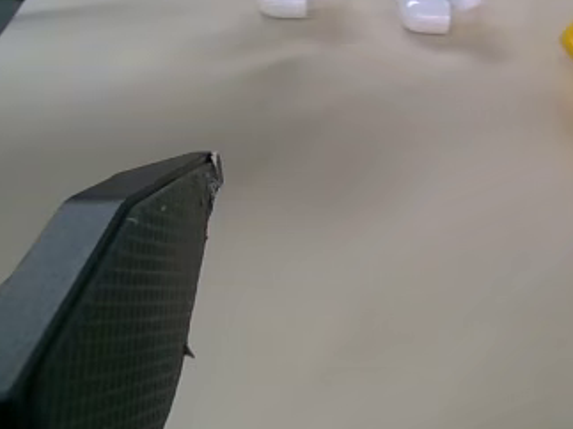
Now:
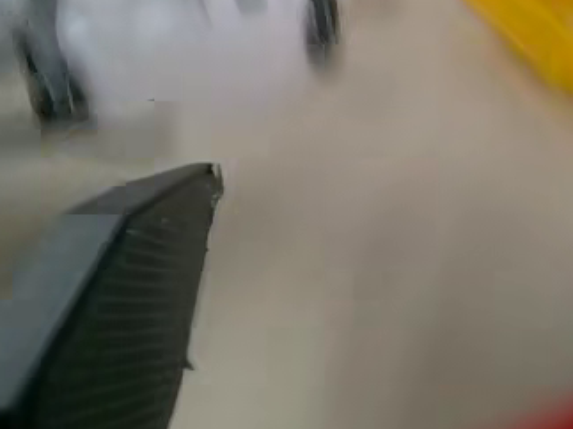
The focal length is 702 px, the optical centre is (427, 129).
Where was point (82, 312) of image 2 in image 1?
on the gripper
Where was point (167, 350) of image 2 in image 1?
on the gripper
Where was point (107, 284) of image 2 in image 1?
on the gripper
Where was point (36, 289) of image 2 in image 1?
on the gripper
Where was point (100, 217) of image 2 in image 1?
on the gripper
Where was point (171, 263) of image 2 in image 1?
on the gripper
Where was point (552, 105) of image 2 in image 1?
out of view
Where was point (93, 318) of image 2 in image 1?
on the gripper
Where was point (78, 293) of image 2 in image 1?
on the gripper
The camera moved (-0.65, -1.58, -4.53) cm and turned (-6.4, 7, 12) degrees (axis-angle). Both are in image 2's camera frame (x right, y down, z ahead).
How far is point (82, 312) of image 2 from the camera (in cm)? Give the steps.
Match in image 1: it moves with the camera, so can't triangulate
Estimated depth ~ 6.1 cm
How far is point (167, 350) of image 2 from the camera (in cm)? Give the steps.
Match in image 1: it moves with the camera, so can't triangulate
Estimated depth ~ 8.0 cm
